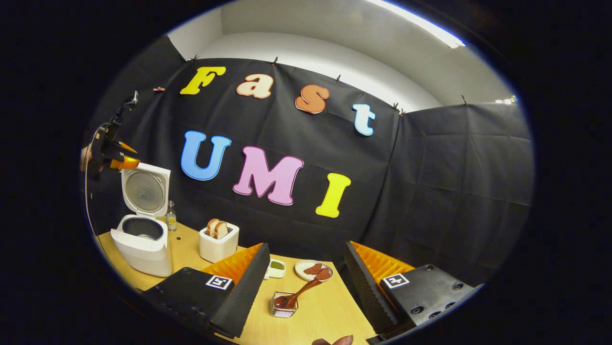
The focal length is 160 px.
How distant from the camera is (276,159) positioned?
0.863m

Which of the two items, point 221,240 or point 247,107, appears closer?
point 221,240

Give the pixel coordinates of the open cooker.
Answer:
(140, 239)

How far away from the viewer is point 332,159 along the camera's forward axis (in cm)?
93.6

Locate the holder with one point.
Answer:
(284, 306)

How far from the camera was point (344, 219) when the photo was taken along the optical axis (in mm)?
950

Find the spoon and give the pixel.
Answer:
[299,293]

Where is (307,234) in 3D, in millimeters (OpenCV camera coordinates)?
(10, 407, 901)

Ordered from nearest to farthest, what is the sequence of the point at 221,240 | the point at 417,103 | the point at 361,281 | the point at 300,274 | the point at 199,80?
the point at 361,281
the point at 221,240
the point at 300,274
the point at 199,80
the point at 417,103

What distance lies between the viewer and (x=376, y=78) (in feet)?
3.654

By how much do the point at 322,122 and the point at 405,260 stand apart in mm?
1084

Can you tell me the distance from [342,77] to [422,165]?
101.8 centimetres

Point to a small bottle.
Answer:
(170, 216)

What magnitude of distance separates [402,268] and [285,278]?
67.0 cm

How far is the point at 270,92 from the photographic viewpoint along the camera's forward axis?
2.756ft

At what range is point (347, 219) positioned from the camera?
0.954 meters

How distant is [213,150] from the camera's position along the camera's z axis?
77.8 centimetres

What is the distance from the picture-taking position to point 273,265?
0.618 m

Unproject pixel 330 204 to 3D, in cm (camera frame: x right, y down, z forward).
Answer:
(15.3, 19.5, 93.1)

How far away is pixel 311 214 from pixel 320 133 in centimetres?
57.6

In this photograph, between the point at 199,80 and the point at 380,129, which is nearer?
the point at 199,80
